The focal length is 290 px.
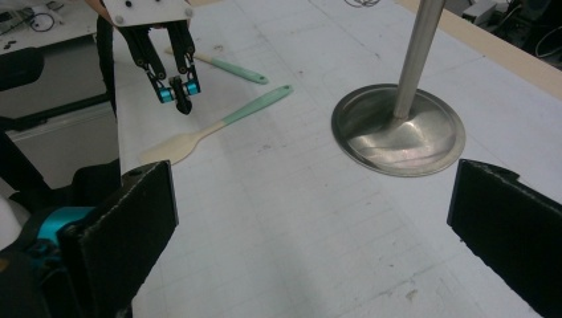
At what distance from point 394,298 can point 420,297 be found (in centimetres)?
2.0

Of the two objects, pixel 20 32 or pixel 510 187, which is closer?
pixel 510 187

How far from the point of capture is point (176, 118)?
37.2cm

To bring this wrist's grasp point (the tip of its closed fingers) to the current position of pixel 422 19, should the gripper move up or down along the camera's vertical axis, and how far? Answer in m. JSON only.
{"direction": "up", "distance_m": 0.122}

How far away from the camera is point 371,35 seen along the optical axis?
0.461 meters

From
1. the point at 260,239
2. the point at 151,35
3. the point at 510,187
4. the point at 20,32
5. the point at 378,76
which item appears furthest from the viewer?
the point at 20,32

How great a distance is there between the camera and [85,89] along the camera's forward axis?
147.7cm

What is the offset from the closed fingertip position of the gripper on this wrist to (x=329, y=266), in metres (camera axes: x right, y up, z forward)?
(0.031, -0.084, 0.129)

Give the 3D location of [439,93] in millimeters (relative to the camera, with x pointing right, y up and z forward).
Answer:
(200, 82, 363)

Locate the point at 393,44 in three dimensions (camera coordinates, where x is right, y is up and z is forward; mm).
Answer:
(171, 175, 440)

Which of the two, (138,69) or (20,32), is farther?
(20,32)

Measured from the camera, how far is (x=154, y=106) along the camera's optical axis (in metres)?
0.391

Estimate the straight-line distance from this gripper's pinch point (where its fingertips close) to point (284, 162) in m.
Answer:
0.202

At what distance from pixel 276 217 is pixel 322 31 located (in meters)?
0.348

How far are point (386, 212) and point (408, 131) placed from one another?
0.104 meters

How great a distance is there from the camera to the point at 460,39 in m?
0.442

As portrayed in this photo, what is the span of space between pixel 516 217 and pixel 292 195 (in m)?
0.224

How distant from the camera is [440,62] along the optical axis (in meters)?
0.403

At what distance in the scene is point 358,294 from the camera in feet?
0.739

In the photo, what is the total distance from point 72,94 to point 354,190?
1.676m

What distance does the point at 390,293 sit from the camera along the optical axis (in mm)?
224

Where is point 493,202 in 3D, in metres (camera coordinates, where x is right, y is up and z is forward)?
(0.055, -0.011, 0.074)

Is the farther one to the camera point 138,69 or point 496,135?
point 138,69

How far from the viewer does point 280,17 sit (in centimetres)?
52.0

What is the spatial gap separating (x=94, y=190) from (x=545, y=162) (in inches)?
23.29

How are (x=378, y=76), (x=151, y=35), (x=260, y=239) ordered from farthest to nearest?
(x=151, y=35), (x=378, y=76), (x=260, y=239)

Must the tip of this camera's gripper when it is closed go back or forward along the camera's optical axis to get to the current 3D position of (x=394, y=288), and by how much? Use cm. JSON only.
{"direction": "forward", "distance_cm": 11.4}
